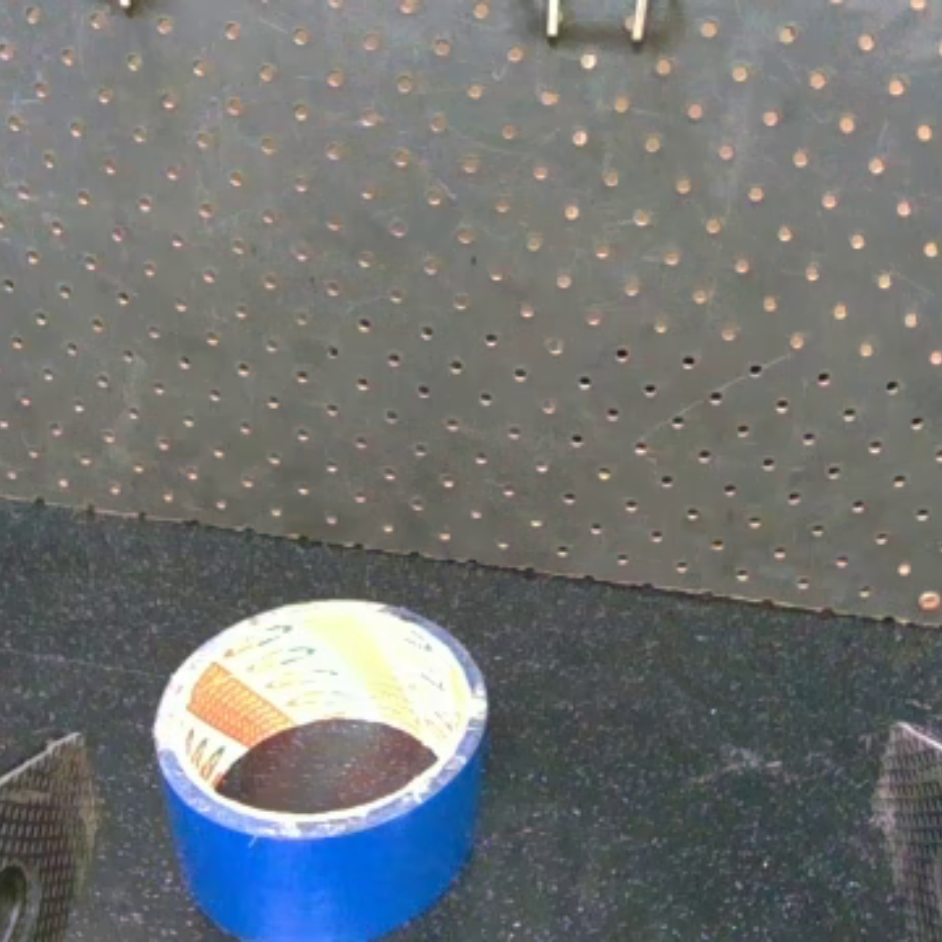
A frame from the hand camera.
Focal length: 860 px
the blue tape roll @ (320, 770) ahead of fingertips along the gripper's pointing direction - 125 millimeters
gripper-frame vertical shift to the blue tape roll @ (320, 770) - 141 millimeters down
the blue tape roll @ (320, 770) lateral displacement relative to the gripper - 57 millimeters left
